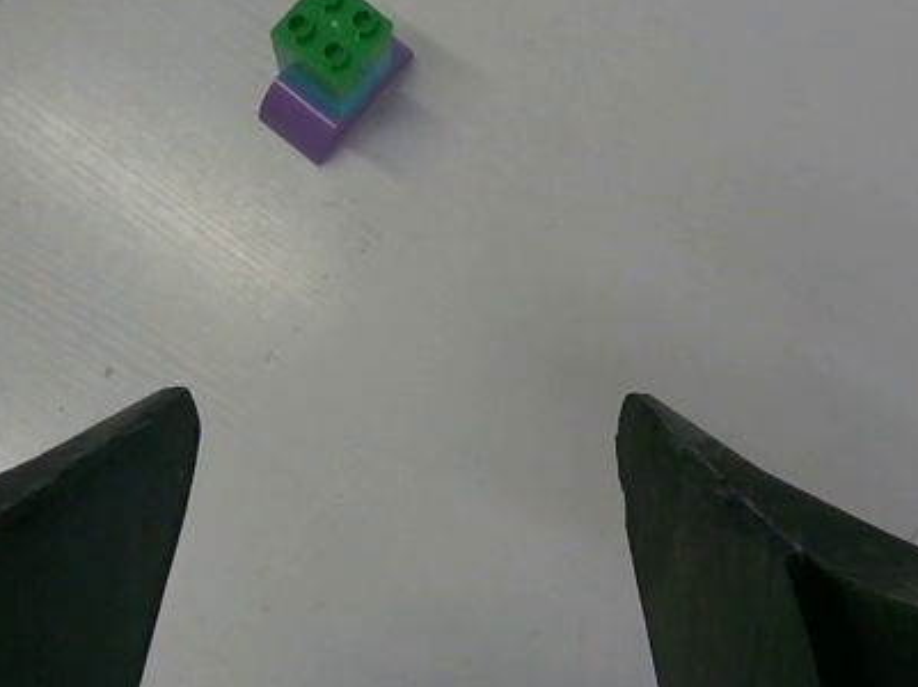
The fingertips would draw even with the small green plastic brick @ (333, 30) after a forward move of 193 mm.
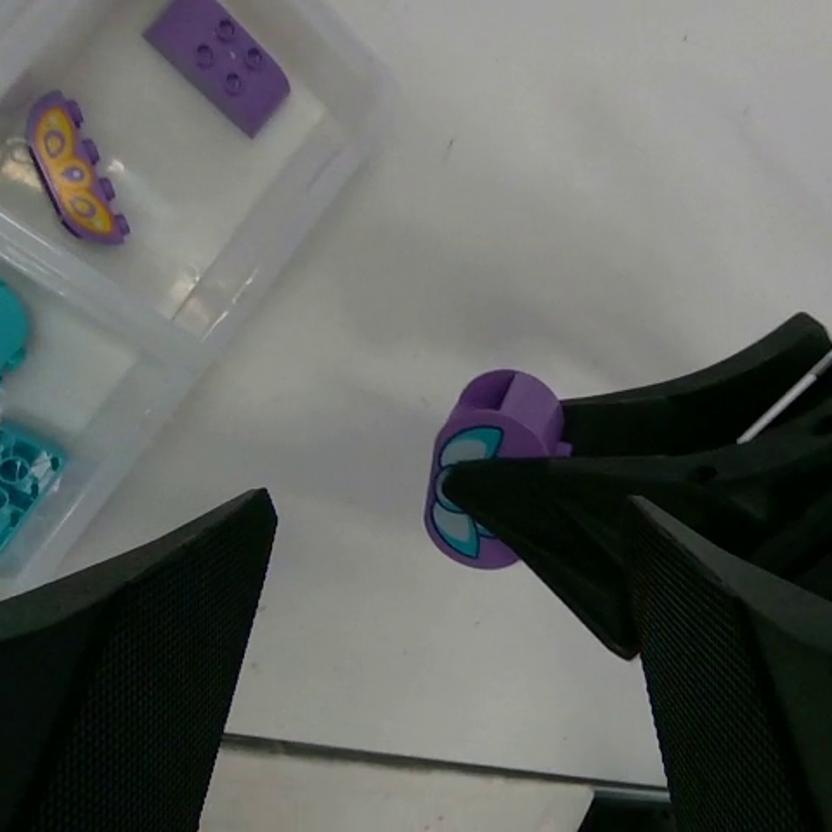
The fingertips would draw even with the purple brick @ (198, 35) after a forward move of 248 mm.
